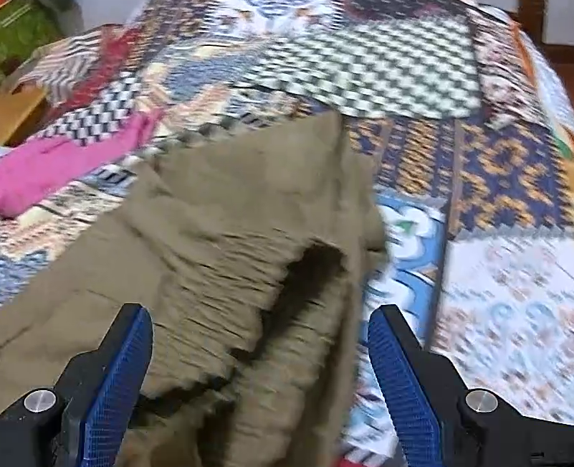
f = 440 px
> From where the camera stands, is the spot at pixel (565, 249) or the spot at pixel (525, 139) closer?
spot at pixel (565, 249)
> From where the camera stands, is the spot at pixel (171, 8) or the spot at pixel (565, 7) closer?
spot at pixel (171, 8)
> From where the camera stands, is the spot at pixel (449, 309) or the spot at pixel (530, 1) closer?
spot at pixel (449, 309)
> What distance is the spot at pixel (211, 163) from the camera at? (in mm) Number only.
345
> Calculate the distance from the spot at pixel (565, 249) to the spot at pixel (525, 139). (in mm) Number only.
114
